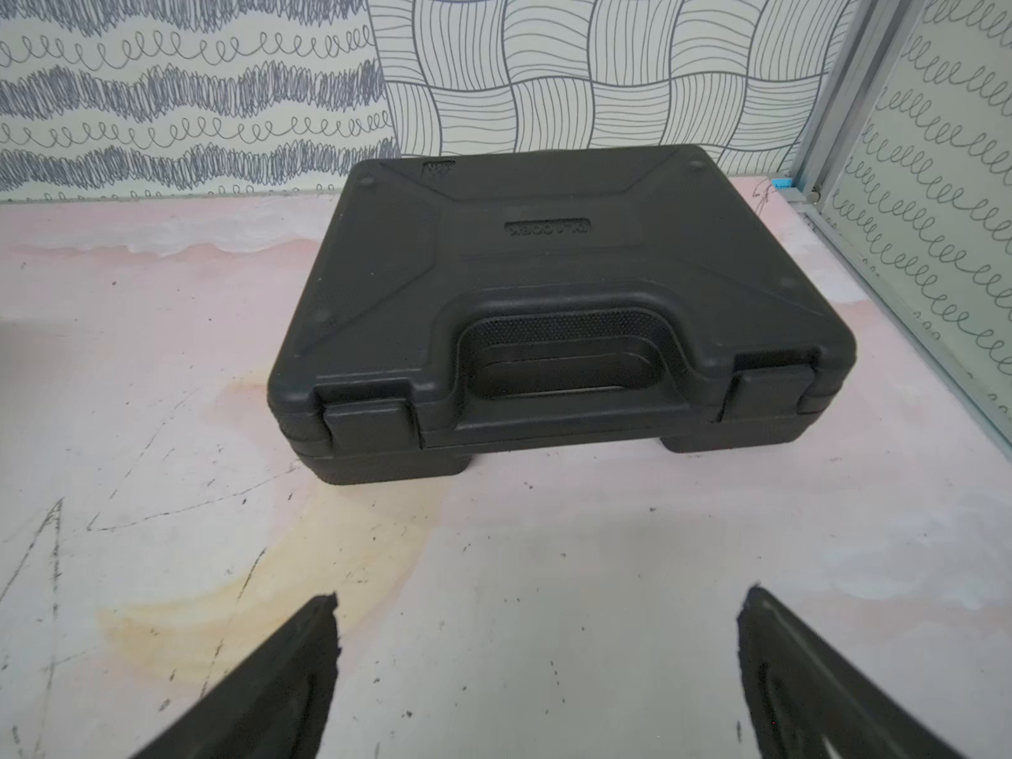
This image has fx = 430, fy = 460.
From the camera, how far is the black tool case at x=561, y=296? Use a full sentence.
From the lens, the black tool case at x=561, y=296 is about 185 mm away.
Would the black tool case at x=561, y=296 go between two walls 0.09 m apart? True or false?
False.
